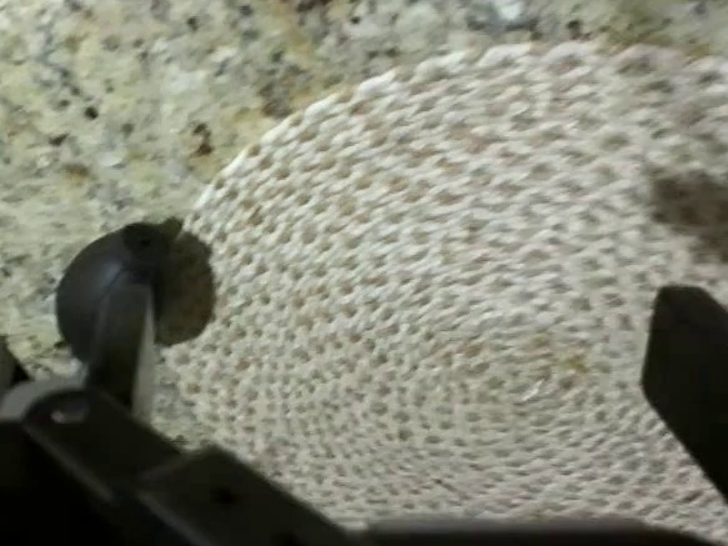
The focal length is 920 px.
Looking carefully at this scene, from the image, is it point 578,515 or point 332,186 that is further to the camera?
point 578,515

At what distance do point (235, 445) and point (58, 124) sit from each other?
233 mm

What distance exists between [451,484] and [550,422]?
0.263 feet

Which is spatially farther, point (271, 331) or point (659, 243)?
point (271, 331)

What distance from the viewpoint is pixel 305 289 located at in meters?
0.446

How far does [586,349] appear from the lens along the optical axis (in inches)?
17.83

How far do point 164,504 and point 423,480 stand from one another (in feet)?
1.543

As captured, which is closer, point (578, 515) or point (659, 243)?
point (659, 243)

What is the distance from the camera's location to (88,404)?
11.3 centimetres

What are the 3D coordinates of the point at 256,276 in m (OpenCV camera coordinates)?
(-0.053, 0.002, 0.444)

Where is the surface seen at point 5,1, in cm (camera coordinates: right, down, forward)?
(-14.8, -11.2, 35.9)

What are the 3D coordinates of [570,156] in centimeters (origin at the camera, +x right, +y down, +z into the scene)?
(8.1, -4.7, 37.8)

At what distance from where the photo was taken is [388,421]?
51.0 centimetres

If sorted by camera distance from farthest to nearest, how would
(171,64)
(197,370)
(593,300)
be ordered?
(197,370), (593,300), (171,64)

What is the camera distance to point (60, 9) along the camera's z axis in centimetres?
35.4

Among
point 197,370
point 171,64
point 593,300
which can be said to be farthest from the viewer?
point 197,370

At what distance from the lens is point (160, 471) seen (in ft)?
0.311

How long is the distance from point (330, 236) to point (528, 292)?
0.094m

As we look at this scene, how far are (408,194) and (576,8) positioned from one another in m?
0.103

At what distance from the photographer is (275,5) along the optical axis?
345 millimetres

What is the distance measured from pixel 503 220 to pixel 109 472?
1.047ft

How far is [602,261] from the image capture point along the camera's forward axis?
413 millimetres

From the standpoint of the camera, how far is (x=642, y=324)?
435 millimetres
